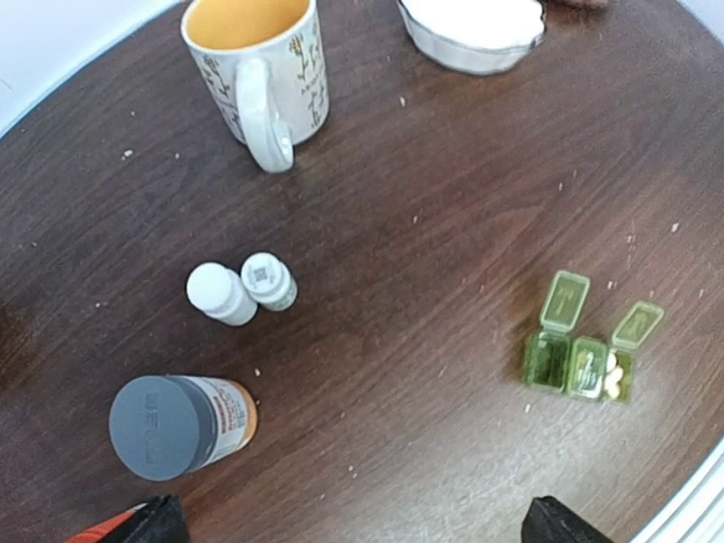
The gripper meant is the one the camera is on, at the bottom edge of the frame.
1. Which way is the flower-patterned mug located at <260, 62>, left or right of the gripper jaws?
left
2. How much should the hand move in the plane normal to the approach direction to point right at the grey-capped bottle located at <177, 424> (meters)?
0.083 m left / 0.036 m down
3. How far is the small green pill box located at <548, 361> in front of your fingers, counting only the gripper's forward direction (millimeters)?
172 mm
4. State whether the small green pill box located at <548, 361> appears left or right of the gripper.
right
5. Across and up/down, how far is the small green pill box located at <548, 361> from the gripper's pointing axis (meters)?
0.136 m right / 0.058 m down
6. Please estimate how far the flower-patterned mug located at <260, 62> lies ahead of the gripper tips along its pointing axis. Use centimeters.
19.0 cm
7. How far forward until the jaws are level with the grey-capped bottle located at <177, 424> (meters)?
0.077 m
